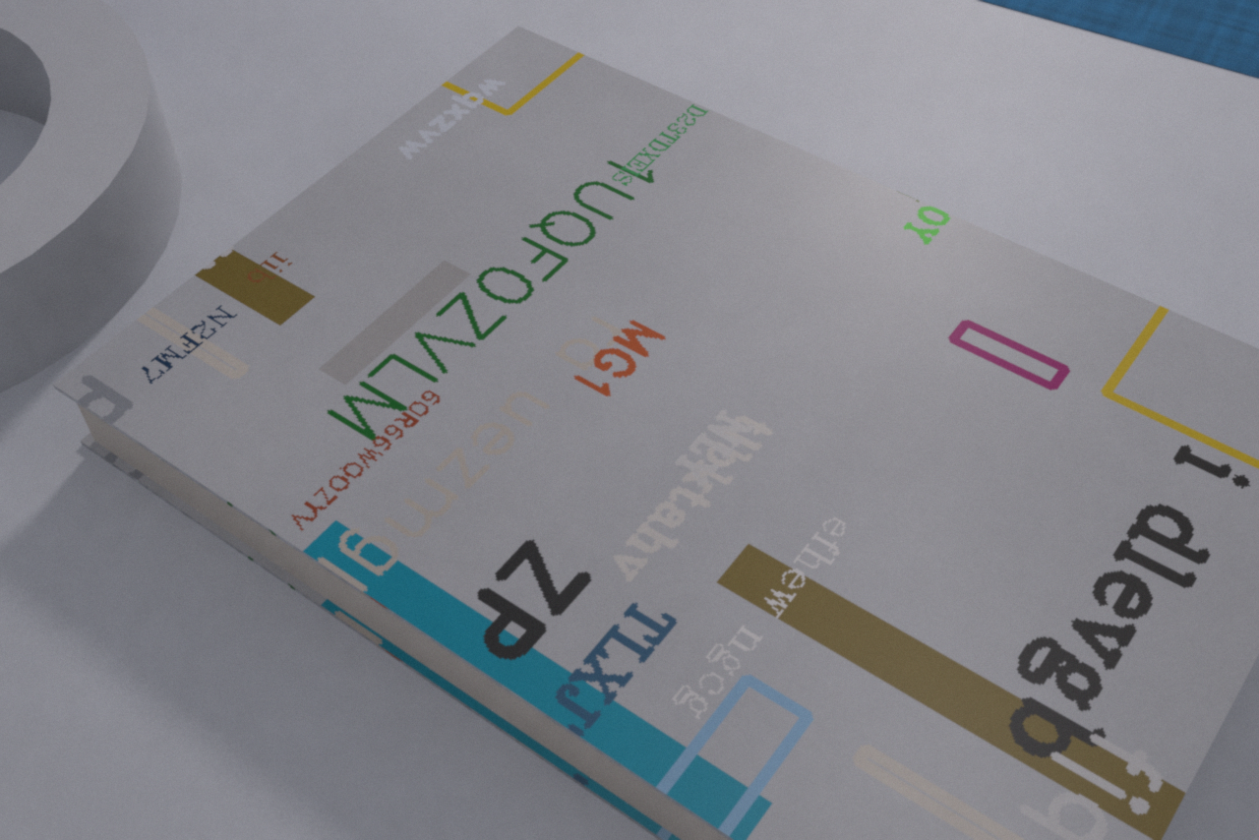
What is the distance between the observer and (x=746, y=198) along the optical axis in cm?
26.8

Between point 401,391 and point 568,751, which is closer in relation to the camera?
point 568,751

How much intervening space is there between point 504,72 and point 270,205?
0.178 ft

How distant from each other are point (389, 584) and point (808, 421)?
71 millimetres

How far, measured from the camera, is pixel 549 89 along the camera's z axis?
29.0 cm

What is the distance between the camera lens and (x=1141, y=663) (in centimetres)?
20.4

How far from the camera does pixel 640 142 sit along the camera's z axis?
279 mm

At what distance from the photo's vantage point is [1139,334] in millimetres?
244

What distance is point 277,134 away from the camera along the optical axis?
1.007 feet

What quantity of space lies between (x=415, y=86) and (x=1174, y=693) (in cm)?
20.2

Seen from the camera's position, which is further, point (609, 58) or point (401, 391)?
point (609, 58)

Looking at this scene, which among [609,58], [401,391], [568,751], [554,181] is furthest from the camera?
[609,58]

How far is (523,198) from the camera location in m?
0.269

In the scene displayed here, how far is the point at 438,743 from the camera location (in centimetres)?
21.5

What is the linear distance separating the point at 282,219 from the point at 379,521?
7.3 cm

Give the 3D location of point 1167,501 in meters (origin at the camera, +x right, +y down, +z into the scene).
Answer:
(0.082, 0.012, 0.222)

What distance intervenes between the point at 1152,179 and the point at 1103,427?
3.34 inches

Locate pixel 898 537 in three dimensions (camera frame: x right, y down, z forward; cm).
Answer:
(4.0, 1.8, 21.8)

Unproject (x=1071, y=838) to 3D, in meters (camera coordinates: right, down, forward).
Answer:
(0.057, 0.054, 0.187)

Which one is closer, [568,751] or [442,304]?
[568,751]

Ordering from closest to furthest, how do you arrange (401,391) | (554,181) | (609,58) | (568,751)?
(568,751) < (401,391) < (554,181) < (609,58)

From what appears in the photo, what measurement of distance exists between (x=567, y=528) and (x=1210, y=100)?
0.181 metres

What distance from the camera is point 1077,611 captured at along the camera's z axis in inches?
8.24
